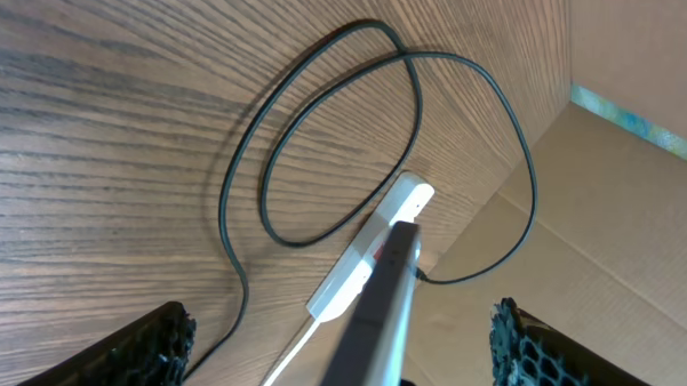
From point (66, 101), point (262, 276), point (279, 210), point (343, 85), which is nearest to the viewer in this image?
point (66, 101)

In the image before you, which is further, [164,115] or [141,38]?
[164,115]

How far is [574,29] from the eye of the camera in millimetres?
464

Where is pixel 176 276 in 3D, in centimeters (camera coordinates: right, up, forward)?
(-11.9, -6.0, 26.5)

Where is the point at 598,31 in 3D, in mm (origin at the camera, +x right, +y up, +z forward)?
(303, 193, 433)

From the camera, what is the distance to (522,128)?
0.591 m

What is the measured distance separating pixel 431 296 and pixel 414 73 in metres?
0.574

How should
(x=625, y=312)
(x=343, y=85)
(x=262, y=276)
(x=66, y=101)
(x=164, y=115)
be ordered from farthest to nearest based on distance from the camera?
(x=625, y=312)
(x=262, y=276)
(x=343, y=85)
(x=164, y=115)
(x=66, y=101)

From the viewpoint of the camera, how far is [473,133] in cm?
46.8

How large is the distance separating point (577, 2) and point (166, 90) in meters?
0.452

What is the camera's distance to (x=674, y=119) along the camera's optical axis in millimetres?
501

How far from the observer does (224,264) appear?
29.2 centimetres

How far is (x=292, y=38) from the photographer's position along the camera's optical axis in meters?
0.205

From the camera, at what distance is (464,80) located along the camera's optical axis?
0.366 meters

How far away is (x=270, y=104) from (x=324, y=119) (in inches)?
2.28

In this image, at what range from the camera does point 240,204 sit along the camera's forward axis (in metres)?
0.262

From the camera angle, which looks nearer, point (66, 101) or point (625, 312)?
point (66, 101)

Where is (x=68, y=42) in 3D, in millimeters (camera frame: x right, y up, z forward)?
(-105, 57, 141)

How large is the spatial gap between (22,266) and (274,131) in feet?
0.488

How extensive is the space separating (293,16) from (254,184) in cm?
11.3

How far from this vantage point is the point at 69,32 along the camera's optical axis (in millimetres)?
139

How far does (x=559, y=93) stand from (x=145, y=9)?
0.638 m

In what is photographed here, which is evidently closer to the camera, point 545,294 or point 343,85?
point 343,85
